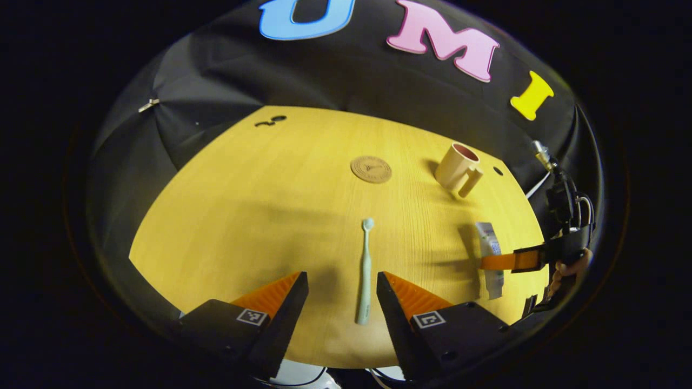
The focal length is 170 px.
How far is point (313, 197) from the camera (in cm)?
28.2
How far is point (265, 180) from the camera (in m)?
0.29
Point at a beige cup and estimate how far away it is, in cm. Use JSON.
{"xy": [460, 163], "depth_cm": 29.3}
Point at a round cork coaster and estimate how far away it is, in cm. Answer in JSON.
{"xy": [371, 169], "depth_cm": 34.8}
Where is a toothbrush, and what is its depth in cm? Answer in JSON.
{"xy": [368, 223], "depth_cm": 25.7}
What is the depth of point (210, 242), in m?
0.20
